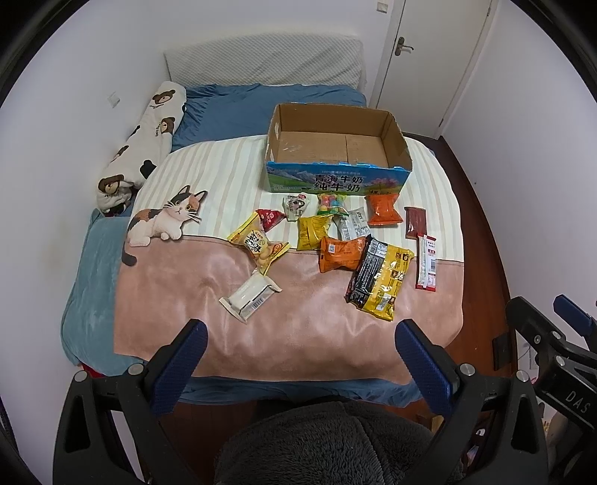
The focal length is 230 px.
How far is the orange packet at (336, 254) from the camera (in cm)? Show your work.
Physical size ≈ 8.4 cm
Edge pixels: (319, 254), (361, 254)
Size in the image = 361 − 319 = 42 px
Depth = focal length × physical size ÷ size in the image = 230 × 8.4 ÷ 42 = 46.0 cm
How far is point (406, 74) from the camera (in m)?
1.303
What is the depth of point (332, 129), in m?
0.555
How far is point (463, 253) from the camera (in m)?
0.442
